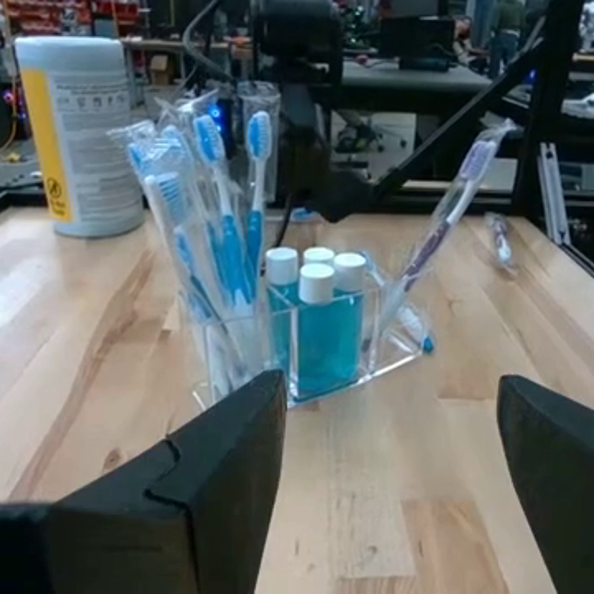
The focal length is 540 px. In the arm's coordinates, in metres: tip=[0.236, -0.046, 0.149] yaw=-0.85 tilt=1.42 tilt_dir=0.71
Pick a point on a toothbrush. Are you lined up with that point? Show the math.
Toothbrush: at (261, 134)
Going straight down, the gripper lands: below the picture
Error right in the picture ~ -0.064 m
Error up in the picture ~ 0.264 m
Picture right, in the arm's axes = (cos(yaw), sin(yaw)) = (cos(-0.85), sin(-0.85)) = (0.660, -0.751)
Picture up, in the arm's axes = (-sin(yaw), cos(yaw)) = (0.751, 0.660)
Move = error right * picture right + error up * picture up = -0.064 * (0.660, -0.751) + 0.264 * (0.751, 0.660) = (0.156, 0.222) m
Goal = tip + move = (0.236, -0.046) + (0.156, 0.222) = (0.392, 0.176) m
Length of the move = sqrt(0.156**2 + 0.222**2) = 0.271 m
Lined up (within 0.02 m)? 0.271 >= 0.02, so no
